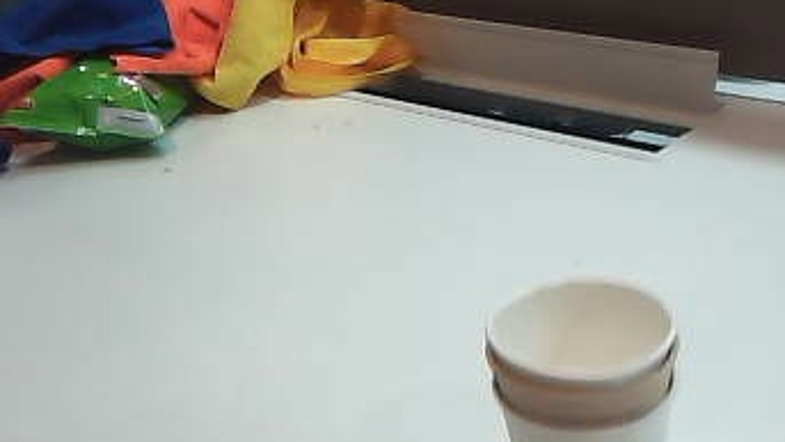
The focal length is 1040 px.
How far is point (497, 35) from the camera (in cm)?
99.1
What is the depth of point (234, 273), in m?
0.72
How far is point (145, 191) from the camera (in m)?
0.86
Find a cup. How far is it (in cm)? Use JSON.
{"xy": [584, 349], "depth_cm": 45.3}
